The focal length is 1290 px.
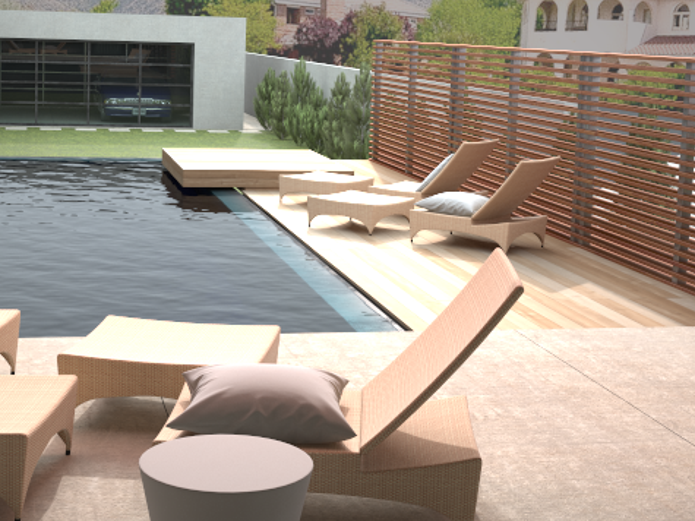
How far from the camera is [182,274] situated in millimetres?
9794

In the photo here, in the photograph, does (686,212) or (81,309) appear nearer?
(81,309)

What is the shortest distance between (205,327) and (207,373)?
124cm

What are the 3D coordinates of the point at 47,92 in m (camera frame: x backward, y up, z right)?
(-30.96, 4.07, -7.29)

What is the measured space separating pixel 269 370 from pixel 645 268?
690 cm

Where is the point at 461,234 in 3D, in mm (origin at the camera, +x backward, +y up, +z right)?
(-12162, 245, 1064)

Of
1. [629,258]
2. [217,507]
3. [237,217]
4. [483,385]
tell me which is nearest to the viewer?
[217,507]

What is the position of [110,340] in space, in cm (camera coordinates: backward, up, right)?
(-532, -33, -98)

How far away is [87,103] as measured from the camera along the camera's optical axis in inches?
1228

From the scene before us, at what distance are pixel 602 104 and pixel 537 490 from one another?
7.07m

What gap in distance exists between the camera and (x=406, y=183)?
1363cm

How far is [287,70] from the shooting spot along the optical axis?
3181 cm

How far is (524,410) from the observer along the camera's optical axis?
554cm

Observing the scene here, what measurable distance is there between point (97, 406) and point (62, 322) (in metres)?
2.85

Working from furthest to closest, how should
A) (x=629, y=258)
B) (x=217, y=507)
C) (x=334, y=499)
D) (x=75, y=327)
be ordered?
(x=629, y=258) > (x=75, y=327) > (x=334, y=499) > (x=217, y=507)

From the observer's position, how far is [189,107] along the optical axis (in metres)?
31.8

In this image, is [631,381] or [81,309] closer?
[631,381]

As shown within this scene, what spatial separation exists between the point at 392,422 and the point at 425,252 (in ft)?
23.6

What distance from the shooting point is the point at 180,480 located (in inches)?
134

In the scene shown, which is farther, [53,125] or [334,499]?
[53,125]

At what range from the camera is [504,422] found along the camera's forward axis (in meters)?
5.37

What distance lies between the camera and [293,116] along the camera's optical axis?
90.4ft

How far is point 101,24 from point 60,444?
2717cm
